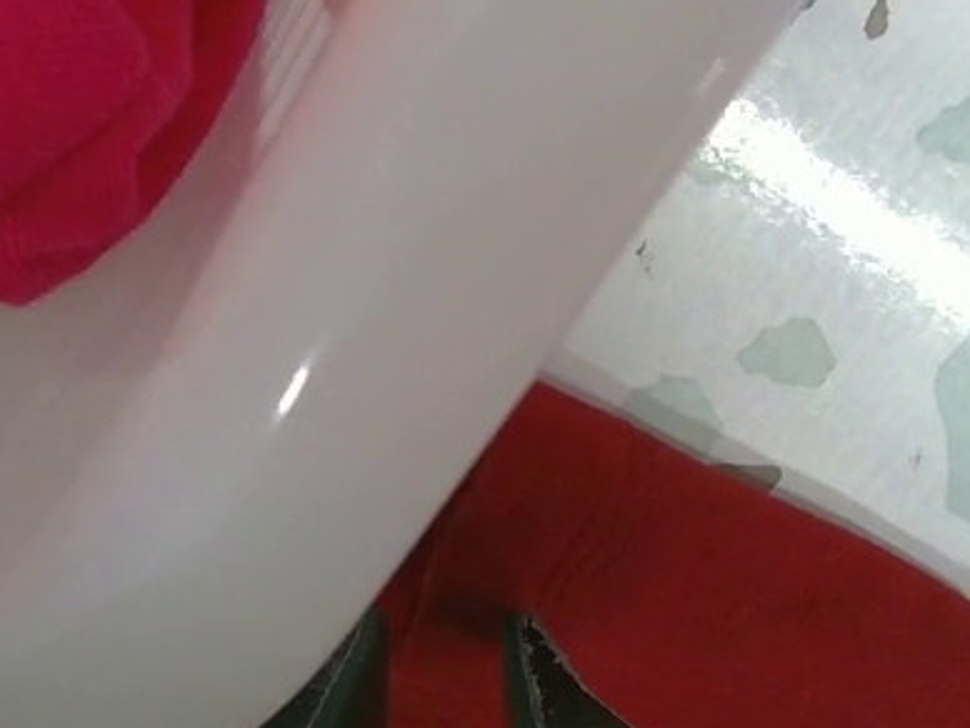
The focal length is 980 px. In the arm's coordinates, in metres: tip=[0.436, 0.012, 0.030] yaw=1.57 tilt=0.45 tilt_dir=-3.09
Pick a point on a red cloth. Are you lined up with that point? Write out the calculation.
Red cloth: pixel (811, 671)
Going straight down, the gripper lands at: (444, 611)
Gap right in the picture ≈ 0.060 m
Gap up in the picture ≈ -0.013 m
Picture right, in the arm's axes = (cos(yaw), sin(yaw)) = (cos(1.57), sin(1.57)) = (0.001, 1.000)
Picture up, in the arm's axes = (-sin(yaw), cos(yaw)) = (-1.000, 0.001)
Move = gap right · picture right + gap up · picture up = 0.060 · (0.001, 1.000) + (-0.013) · (-1.000, 0.001) = (0.013, 0.060) m
Target = tip + move = (0.436, 0.012) + (0.013, 0.060) = (0.449, 0.072) m
Distance to move = √(0.013² + 0.060²) = 0.061 m
Lined up (within 0.02 m)? 0.061 ≥ 0.02, so no
